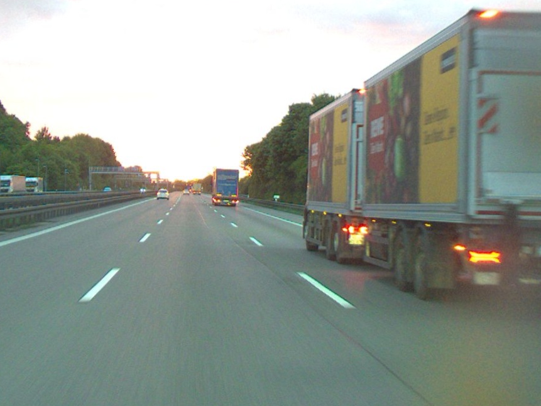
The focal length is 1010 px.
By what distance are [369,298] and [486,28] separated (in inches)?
206

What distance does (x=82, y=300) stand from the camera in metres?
14.9

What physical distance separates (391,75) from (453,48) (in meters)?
4.07

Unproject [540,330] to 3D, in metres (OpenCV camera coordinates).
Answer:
(3.28, 1.49, 12.58)

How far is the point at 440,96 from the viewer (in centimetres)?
1448

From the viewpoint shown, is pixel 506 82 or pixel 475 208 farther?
pixel 475 208

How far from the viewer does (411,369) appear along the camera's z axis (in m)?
9.36

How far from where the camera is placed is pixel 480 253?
1329 cm

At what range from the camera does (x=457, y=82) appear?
13.6m

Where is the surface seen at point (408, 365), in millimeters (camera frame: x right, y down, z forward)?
(1288, 1444, 9584)

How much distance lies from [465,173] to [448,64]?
1724 millimetres

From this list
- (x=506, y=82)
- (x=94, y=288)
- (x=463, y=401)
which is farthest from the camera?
(x=94, y=288)

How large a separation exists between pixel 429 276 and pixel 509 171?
12.7ft

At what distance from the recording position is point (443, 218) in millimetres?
14361

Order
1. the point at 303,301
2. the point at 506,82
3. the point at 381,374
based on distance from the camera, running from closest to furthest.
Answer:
the point at 381,374 < the point at 506,82 < the point at 303,301

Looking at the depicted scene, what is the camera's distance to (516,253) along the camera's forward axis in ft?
44.8

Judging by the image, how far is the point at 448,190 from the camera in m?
14.0

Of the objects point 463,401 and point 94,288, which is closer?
point 463,401

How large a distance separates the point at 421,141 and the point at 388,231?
3.42m

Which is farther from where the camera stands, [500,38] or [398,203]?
[398,203]

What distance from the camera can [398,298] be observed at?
643 inches

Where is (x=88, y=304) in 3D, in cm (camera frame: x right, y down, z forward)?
(-262, 139, 1450)

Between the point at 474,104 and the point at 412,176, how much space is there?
3.49 meters
